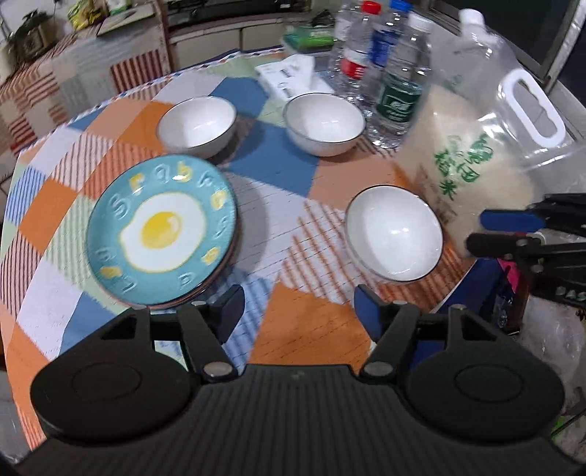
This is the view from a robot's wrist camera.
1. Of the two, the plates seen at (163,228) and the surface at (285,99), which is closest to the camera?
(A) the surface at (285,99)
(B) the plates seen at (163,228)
(B) the plates seen at (163,228)
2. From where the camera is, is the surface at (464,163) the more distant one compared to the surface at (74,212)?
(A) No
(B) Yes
(A) No
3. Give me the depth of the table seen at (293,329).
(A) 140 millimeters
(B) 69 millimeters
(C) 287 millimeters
(C) 287 millimeters
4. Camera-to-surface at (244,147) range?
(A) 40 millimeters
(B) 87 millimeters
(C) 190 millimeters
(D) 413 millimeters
(D) 413 millimeters
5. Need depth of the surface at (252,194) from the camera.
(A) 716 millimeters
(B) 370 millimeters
(B) 370 millimeters
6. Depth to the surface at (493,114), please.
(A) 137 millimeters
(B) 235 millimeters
(B) 235 millimeters
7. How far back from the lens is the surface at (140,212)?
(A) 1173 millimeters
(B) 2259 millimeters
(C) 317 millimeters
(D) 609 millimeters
(C) 317 millimeters
